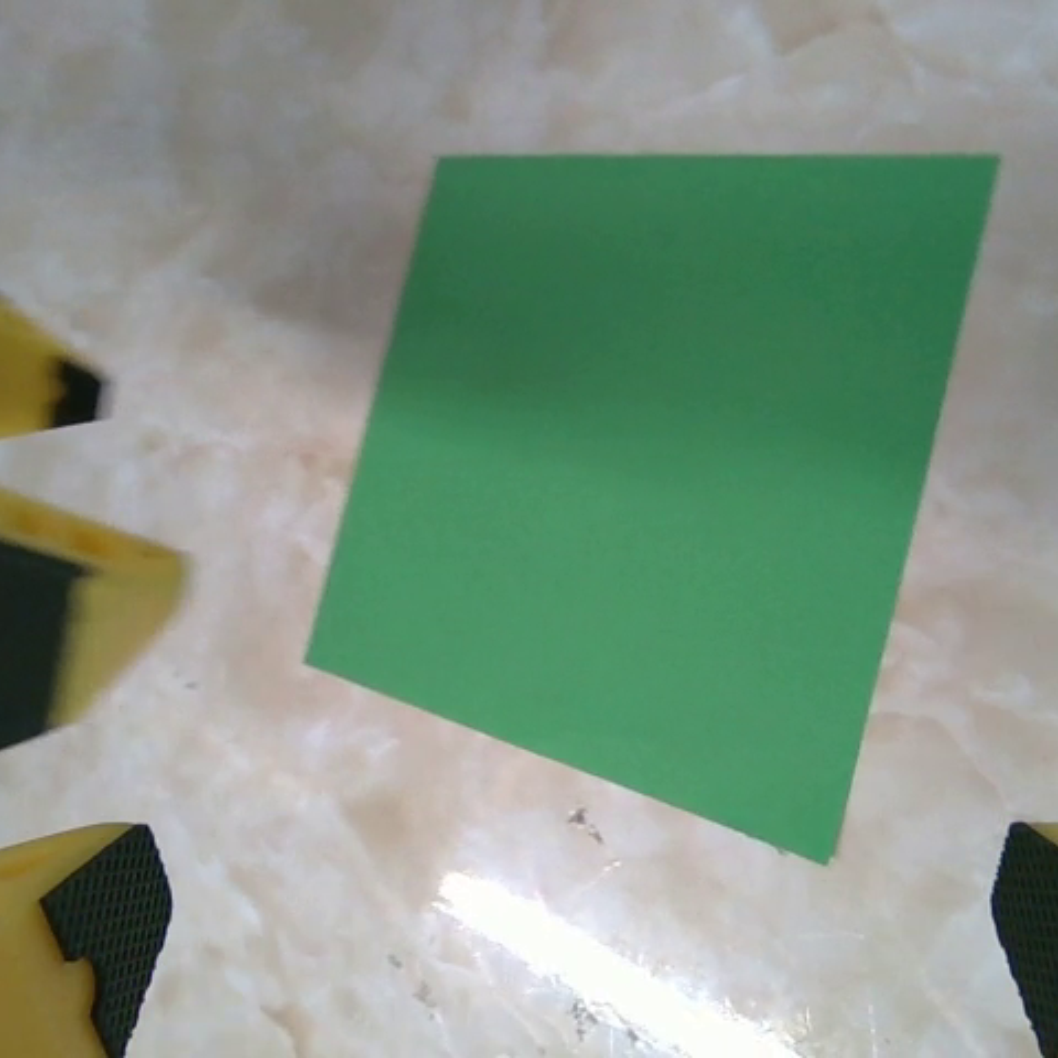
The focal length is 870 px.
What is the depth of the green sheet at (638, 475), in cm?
27.1
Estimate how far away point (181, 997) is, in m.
0.32
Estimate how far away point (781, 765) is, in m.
0.24
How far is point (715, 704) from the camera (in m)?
0.25
